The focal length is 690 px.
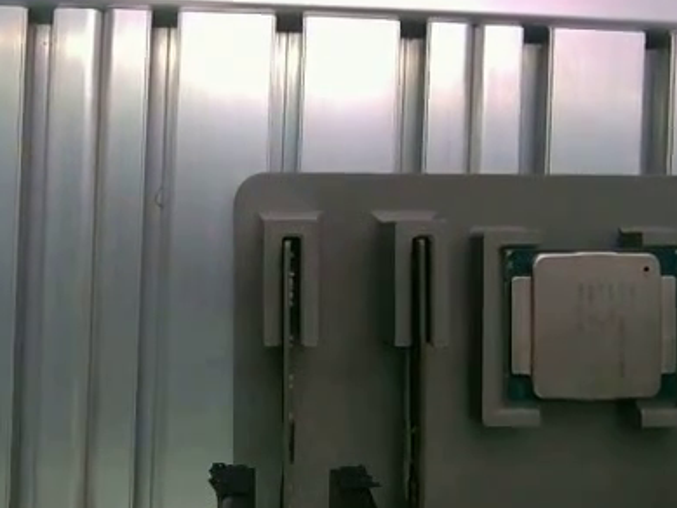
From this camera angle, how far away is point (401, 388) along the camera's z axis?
214 mm

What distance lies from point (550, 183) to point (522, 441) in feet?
0.263

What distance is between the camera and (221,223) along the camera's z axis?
0.214 m

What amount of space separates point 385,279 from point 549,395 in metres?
0.058

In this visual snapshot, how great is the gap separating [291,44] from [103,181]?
7.5cm

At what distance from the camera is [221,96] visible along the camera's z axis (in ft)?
0.702

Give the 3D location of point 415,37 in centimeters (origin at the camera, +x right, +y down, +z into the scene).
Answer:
(2.5, -7.1, 22.5)

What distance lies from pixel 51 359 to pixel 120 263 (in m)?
0.038

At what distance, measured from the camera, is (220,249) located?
0.214 m

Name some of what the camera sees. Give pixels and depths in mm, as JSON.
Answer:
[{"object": "grey holder", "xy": [368, 207], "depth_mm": 214}, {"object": "ram", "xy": [291, 331], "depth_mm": 193}, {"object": "square silver processor", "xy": [597, 326], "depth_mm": 208}]

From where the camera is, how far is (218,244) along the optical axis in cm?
21.4

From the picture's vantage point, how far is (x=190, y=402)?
0.214m

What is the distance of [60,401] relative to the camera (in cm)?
21.1

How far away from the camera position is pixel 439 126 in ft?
0.734

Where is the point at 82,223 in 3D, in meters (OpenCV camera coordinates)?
(-0.081, -0.010, 0.211)
